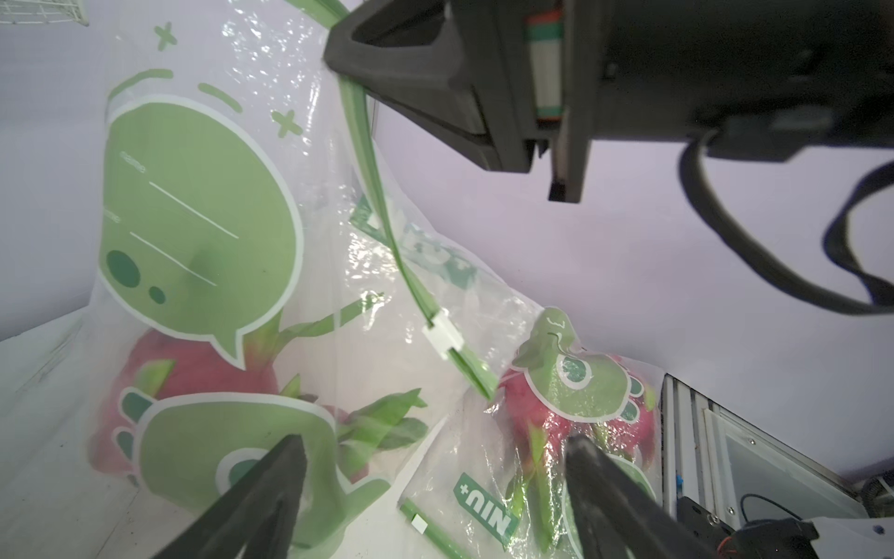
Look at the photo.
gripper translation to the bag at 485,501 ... right by 1.8 in; down by 9.7 in; forward by 4.9 in
